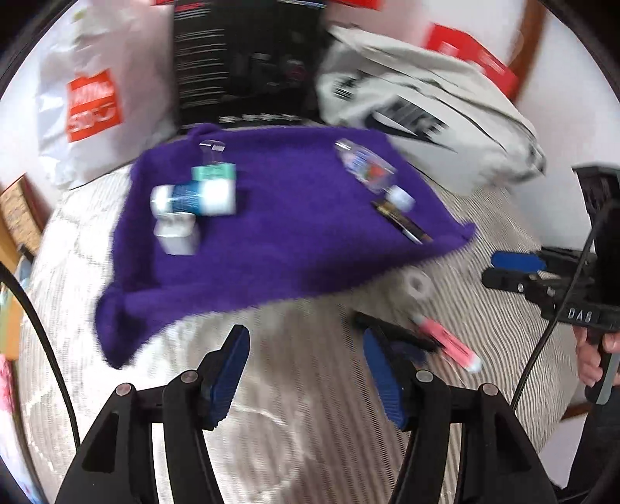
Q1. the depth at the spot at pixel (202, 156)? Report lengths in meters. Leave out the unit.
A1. 0.246

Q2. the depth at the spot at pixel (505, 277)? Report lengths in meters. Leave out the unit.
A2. 0.138

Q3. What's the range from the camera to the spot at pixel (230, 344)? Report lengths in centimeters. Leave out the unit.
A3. 9.3

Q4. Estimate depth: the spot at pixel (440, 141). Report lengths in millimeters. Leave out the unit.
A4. 264

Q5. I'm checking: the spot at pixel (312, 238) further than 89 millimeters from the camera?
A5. yes

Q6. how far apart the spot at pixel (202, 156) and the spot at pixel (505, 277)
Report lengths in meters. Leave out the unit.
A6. 0.334

